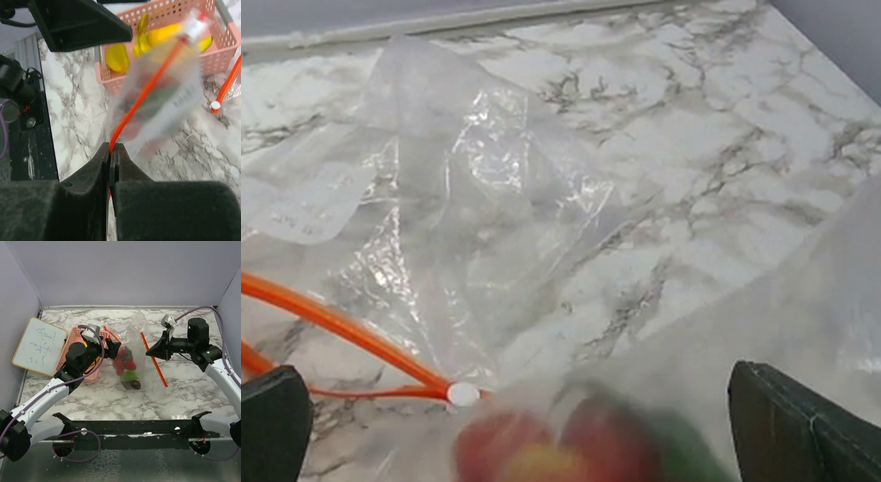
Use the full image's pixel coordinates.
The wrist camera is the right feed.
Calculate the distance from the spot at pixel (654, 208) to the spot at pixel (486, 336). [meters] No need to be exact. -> About 0.19 meters, straight-line.
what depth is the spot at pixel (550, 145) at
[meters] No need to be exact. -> It's 0.58 meters away.
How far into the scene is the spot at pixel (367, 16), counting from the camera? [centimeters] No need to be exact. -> Looks like 63 centimeters.
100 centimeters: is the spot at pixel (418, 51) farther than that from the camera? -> No.
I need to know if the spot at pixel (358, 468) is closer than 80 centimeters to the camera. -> Yes.
